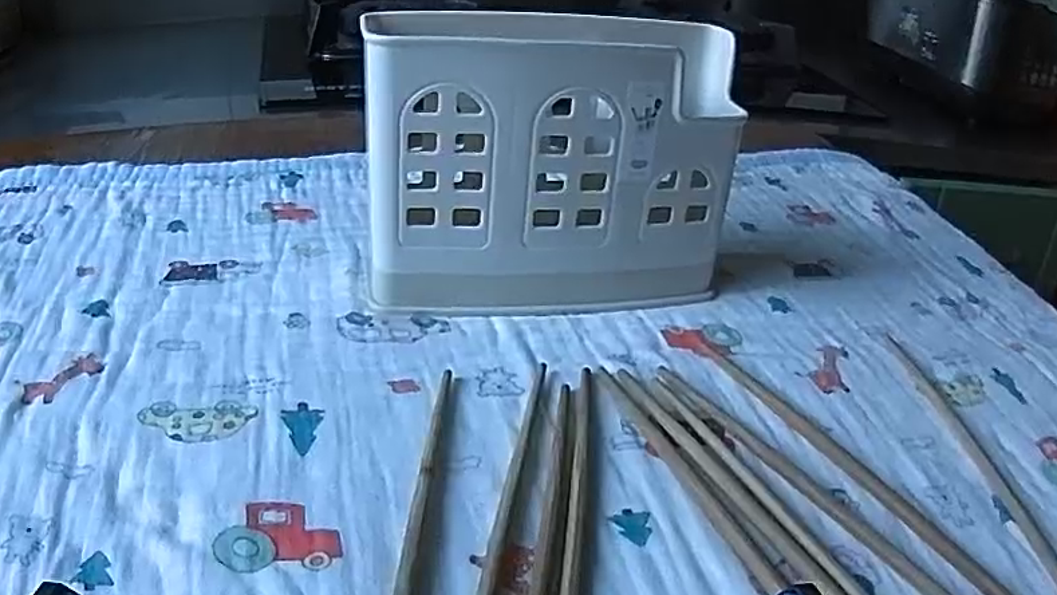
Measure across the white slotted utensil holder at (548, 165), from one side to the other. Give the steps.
Actual size ≈ 15.7 cm
Opposite edges: (555, 14), (555, 311)
Size in pixels = 311 - 14 = 297 px
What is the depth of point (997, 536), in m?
0.289
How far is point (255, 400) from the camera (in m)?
0.355
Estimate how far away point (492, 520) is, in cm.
30.2
